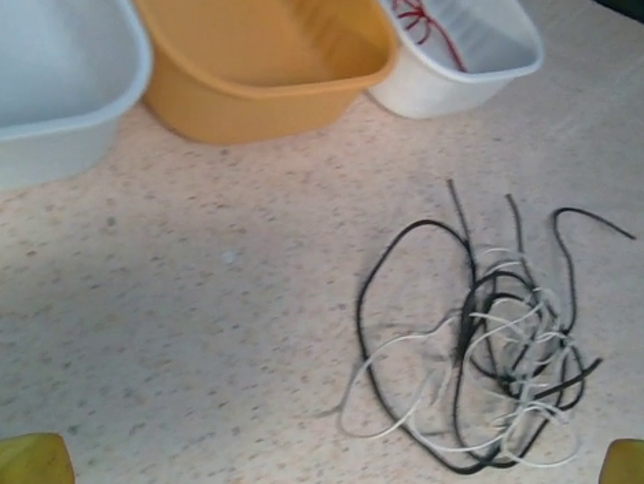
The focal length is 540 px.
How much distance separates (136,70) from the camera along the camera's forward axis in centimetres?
25.0

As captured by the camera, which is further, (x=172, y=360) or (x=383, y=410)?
(x=383, y=410)

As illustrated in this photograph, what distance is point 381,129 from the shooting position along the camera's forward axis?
40.6 cm

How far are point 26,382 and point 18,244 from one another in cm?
6.7

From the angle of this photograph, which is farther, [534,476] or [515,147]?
[515,147]

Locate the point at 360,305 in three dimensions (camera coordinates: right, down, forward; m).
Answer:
(0.023, 0.039, 0.321)

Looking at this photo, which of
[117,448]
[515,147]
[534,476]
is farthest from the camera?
[515,147]

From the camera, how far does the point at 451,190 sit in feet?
1.346

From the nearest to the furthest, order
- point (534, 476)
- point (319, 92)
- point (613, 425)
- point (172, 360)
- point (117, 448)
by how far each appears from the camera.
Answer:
point (117, 448) < point (172, 360) < point (319, 92) < point (534, 476) < point (613, 425)

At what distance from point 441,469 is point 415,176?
0.205m

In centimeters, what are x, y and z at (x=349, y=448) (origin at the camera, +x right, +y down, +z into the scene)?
(1.5, 11.0, 27.8)

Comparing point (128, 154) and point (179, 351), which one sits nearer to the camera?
point (179, 351)

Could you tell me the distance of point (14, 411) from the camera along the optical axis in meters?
0.220

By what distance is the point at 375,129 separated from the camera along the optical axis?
40.3 cm

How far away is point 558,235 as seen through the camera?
44.3cm

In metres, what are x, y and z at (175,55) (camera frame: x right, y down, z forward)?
(-0.070, -0.089, 0.260)

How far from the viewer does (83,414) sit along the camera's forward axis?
9.10 inches

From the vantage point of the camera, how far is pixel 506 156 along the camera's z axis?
1.519 ft

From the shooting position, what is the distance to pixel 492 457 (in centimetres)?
31.2

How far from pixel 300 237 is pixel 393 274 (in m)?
0.067

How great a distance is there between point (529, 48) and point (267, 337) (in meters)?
0.331

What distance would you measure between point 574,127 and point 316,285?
37.0 centimetres

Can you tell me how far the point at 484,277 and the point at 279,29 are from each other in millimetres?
231
